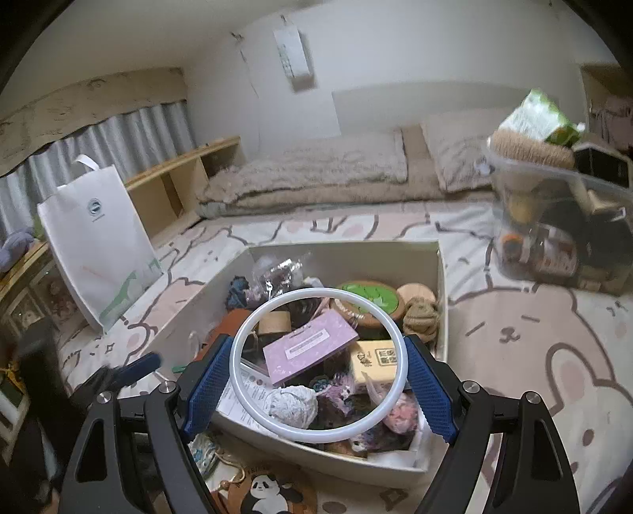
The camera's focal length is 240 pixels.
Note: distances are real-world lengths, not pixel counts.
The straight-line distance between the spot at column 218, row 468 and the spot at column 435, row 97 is 51 in.
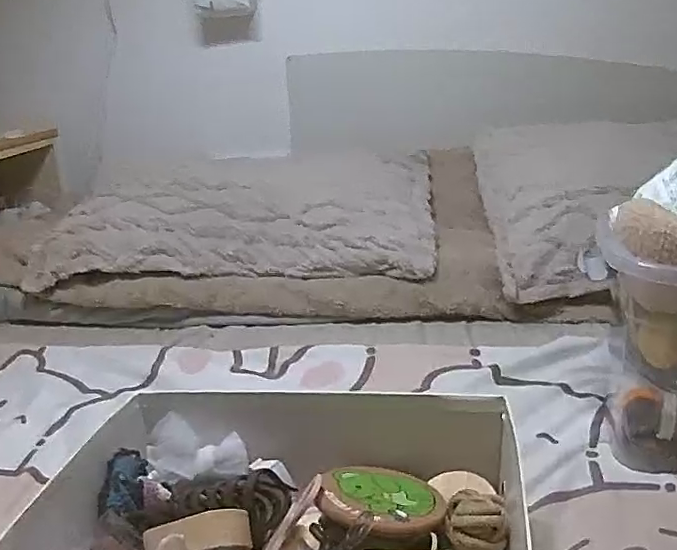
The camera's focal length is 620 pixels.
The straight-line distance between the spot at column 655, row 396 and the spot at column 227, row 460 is 15 in.
